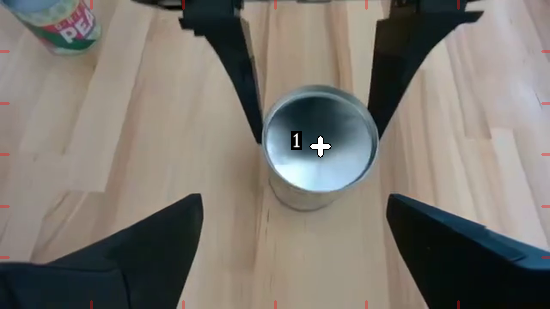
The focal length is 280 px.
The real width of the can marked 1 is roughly 2.6 in.
